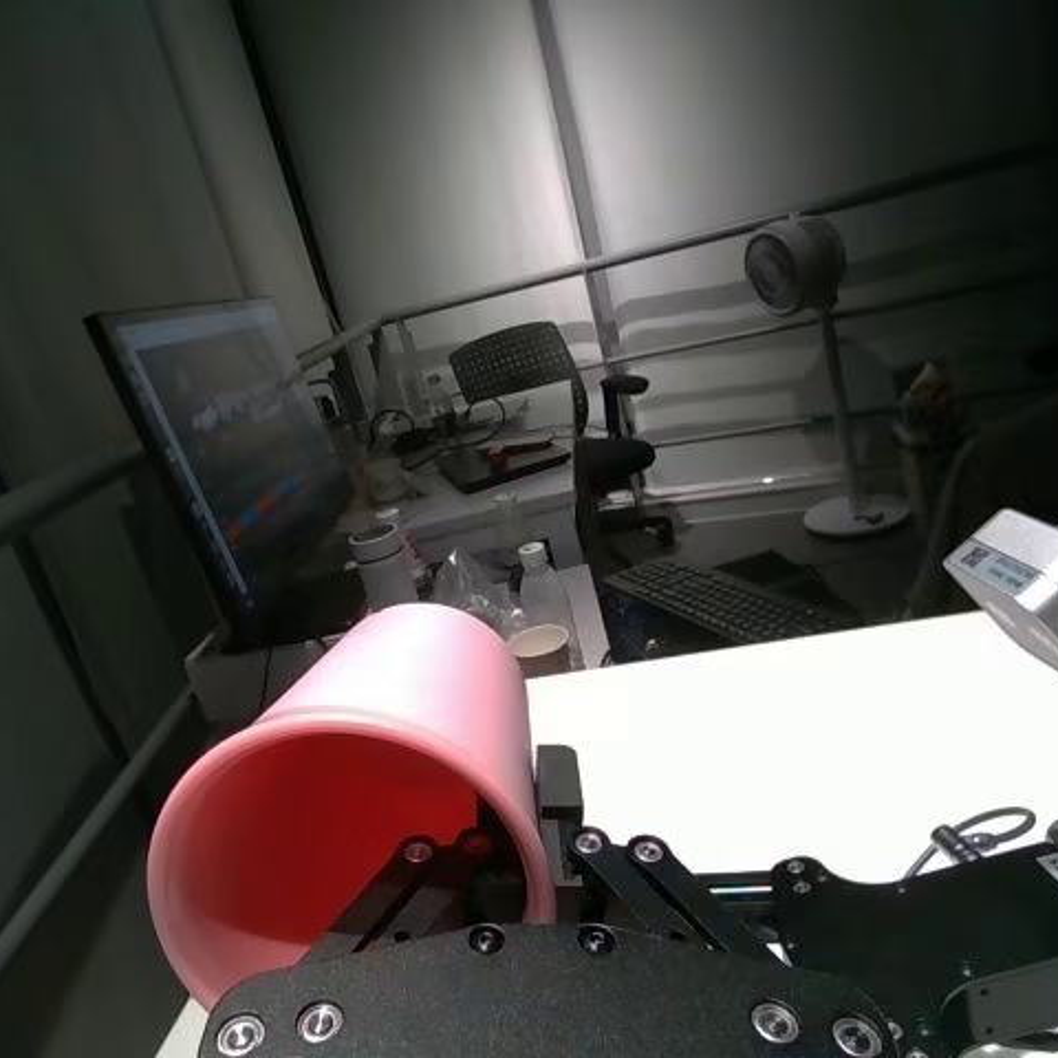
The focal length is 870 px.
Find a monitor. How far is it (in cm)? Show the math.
Position in the image: (212, 452)
Edge pixels: (174, 307), (300, 567)
Size in the image = √((300 − 174)² + (567 − 307)²) = 289 px
Physical size ≈ 35.7 cm
Depth = focal length × physical size ÷ size in the image = 870 × 35.7 ÷ 289 = 107.5 cm
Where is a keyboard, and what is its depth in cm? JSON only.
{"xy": [732, 598], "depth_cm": 120.4}
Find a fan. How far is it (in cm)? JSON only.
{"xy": [803, 274], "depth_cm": 242.5}
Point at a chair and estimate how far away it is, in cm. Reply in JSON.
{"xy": [519, 358], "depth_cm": 294.8}
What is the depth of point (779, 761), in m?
0.547
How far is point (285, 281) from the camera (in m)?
2.826
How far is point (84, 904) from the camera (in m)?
1.202
